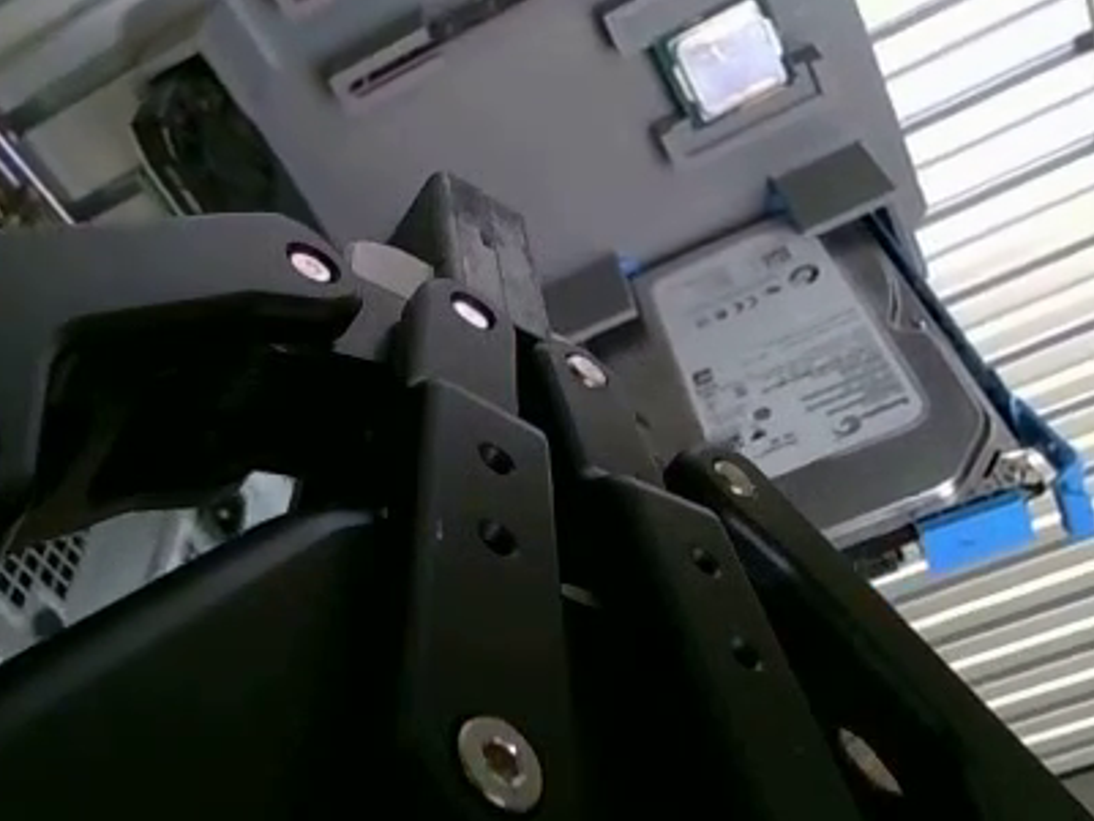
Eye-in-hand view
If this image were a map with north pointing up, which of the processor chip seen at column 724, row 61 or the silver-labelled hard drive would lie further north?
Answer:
the processor chip
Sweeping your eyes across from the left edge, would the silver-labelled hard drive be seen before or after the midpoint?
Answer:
after
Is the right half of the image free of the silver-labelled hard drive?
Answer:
no
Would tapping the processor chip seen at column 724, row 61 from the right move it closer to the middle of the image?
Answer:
yes
